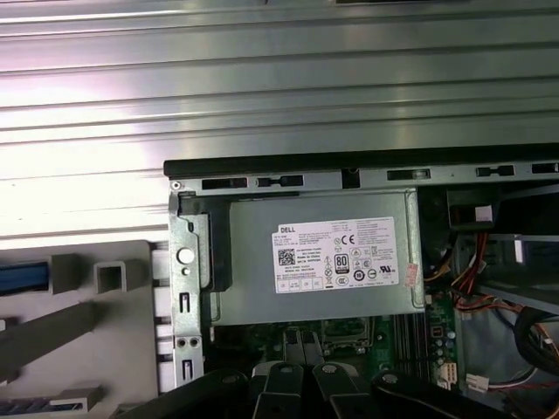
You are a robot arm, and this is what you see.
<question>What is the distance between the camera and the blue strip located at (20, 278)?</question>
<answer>29.0 cm.</answer>
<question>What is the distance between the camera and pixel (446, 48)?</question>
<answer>39.1 cm.</answer>
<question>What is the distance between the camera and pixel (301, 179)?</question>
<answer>20.8 cm.</answer>
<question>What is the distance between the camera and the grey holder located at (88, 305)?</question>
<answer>35.5 cm.</answer>
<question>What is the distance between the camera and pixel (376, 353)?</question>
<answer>35.1 cm.</answer>
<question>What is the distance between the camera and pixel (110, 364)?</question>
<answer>35.8 cm.</answer>
